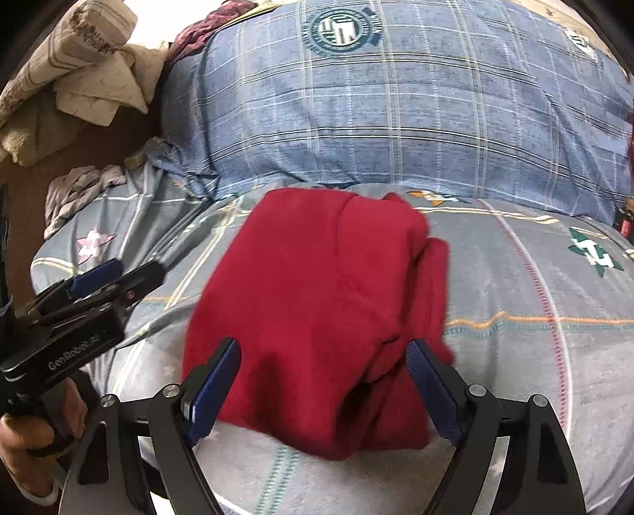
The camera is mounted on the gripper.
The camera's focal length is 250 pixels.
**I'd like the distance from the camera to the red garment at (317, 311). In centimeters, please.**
14cm, roughly.

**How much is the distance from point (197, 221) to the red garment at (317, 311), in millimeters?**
Looks like 347mm.

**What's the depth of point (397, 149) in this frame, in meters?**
Close to 0.38m.

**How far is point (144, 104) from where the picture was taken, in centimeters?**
Depth: 45cm.

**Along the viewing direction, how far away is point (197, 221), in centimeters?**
About 40cm from the camera.

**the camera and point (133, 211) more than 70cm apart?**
No.

